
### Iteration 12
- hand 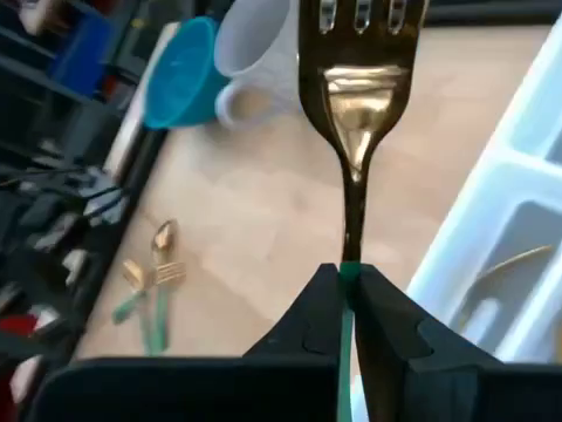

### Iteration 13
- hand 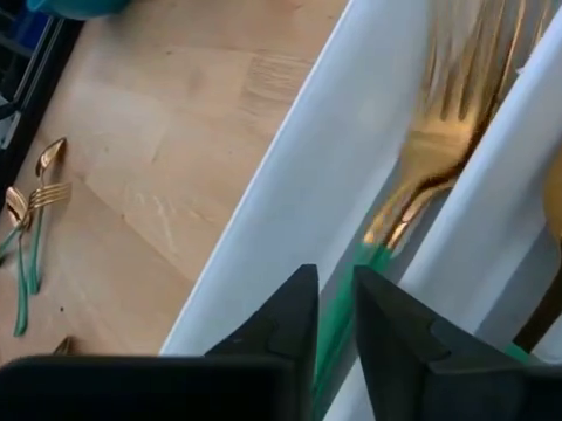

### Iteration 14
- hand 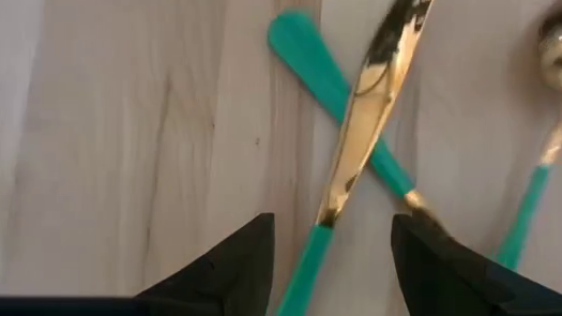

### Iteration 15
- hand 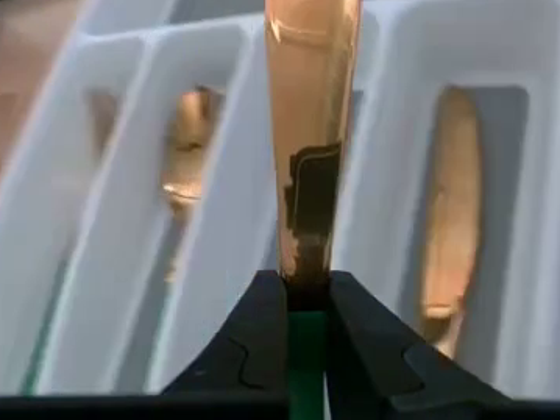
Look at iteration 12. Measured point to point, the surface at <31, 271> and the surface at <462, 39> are 41cm apart.
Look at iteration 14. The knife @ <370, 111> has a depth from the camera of 15cm.
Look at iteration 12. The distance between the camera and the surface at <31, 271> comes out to 32cm.
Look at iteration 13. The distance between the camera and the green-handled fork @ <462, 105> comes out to 13cm.
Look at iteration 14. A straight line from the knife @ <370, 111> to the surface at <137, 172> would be 11cm long.
